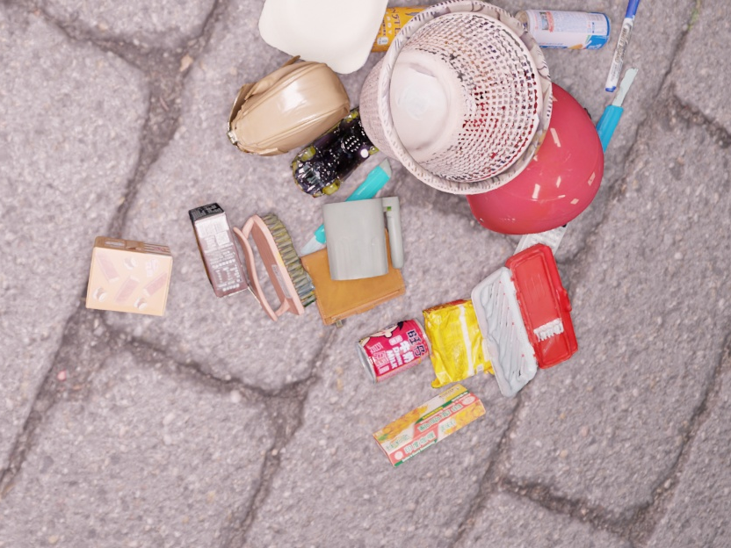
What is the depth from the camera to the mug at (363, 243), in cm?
109.7
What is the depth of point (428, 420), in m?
1.171
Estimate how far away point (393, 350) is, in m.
1.124
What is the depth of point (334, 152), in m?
1.082
